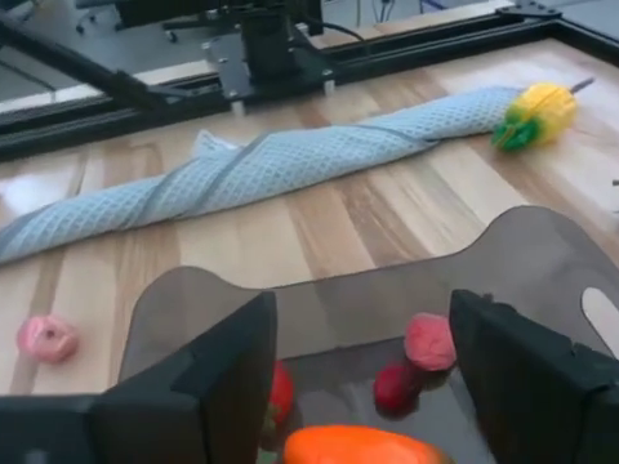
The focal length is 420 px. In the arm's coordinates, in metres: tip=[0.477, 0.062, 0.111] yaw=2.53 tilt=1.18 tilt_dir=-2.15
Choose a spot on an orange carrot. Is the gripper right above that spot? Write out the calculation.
Orange carrot: at (325, 444)
Where the gripper would land: (368, 439)
Error right in the image ~ -0.017 m
Error up in the image ~ 0.000 m
Image right, in the arm's axes = (cos(yaw), sin(yaw)) = (cos(2.53), sin(2.53)) = (-0.819, 0.574)
Image up, in the arm's axes = (-sin(yaw), cos(yaw)) = (-0.574, -0.819)
Move = error right * image right + error up * image up = -0.017 * (-0.819, 0.574) + 0.000 * (-0.574, -0.819) = (0.014, -0.010) m
New position = tip + move = (0.477, 0.062) + (0.014, -0.010) = (0.491, 0.052) m
Length of the move = sqrt(0.014**2 + (-0.010)**2) = 0.017 m
Lined up (within 0.02 m)? 0.017 < 0.02, so yes
